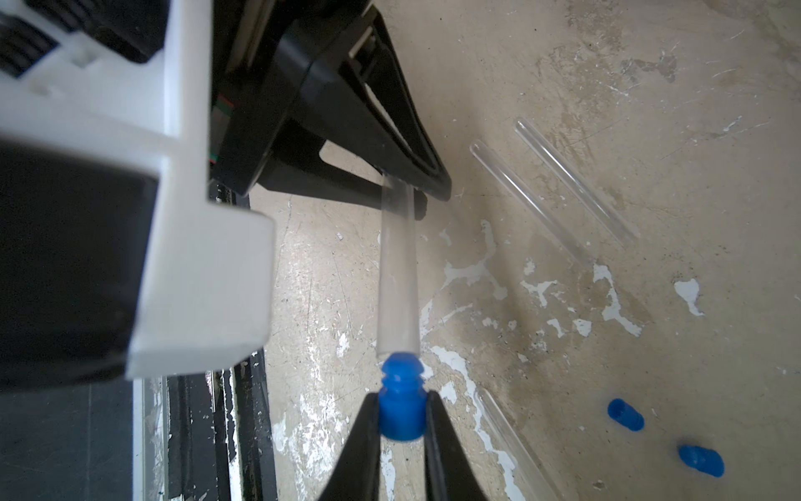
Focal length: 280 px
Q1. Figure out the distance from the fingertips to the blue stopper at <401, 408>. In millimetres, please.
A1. 13 mm

